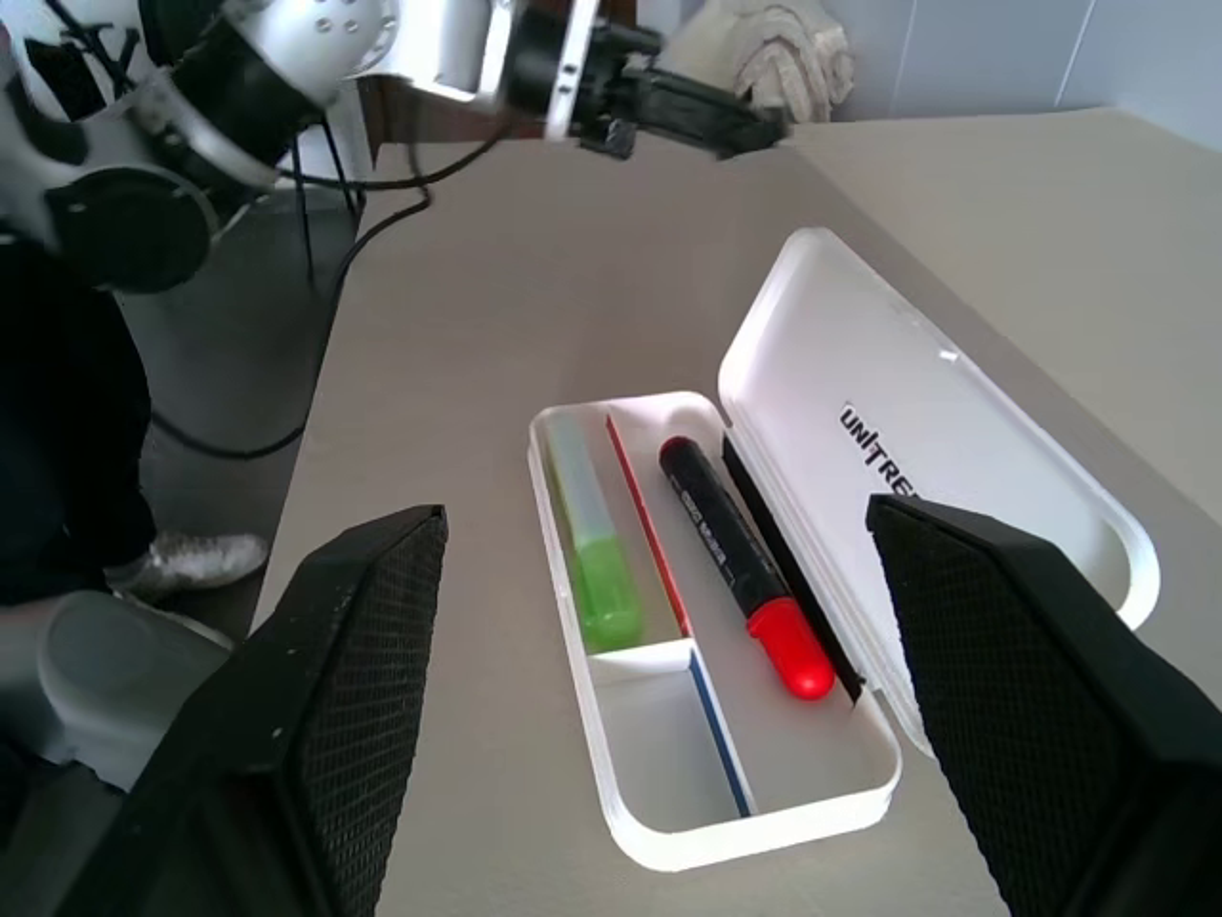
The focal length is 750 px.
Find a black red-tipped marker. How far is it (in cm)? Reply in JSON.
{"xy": [743, 566], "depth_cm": 27.7}
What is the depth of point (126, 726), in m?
0.41
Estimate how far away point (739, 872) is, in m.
0.21
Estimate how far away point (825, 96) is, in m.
1.32
